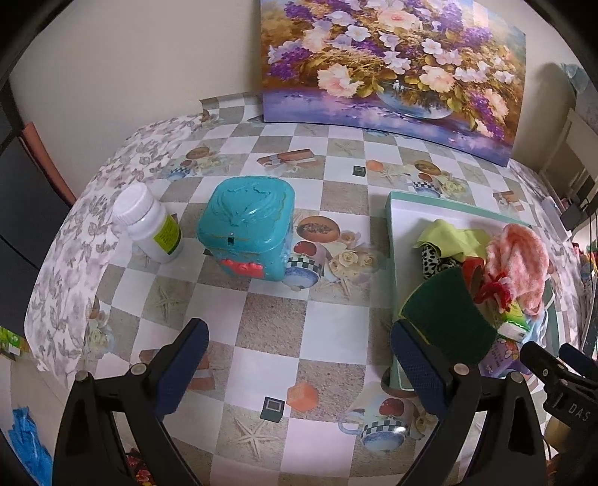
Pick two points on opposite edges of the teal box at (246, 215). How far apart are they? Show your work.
Real size ≈ 9.9 cm
Opposite edges: (238, 274), (253, 176)
Size in the image = √((253 − 238)² + (274 − 176)²) = 99 px
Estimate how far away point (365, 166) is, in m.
0.34
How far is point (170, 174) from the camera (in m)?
0.36
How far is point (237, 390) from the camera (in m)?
0.19
